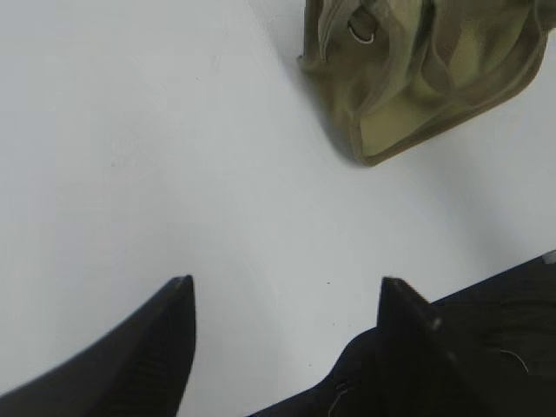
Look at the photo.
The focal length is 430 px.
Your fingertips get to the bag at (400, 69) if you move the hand 91 mm to the right, 43 mm up and 244 mm forward.
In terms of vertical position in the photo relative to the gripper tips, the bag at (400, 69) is further up.
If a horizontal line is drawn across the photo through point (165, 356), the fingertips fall above it.
